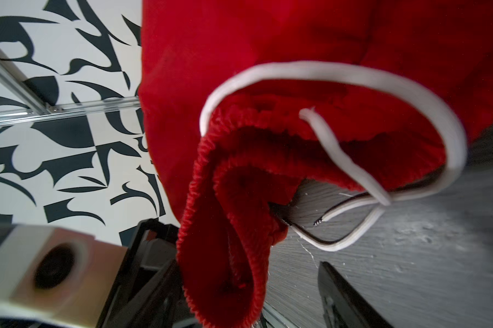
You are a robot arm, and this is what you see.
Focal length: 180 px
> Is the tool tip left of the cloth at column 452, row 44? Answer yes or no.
yes
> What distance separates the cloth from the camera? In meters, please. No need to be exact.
0.07 meters
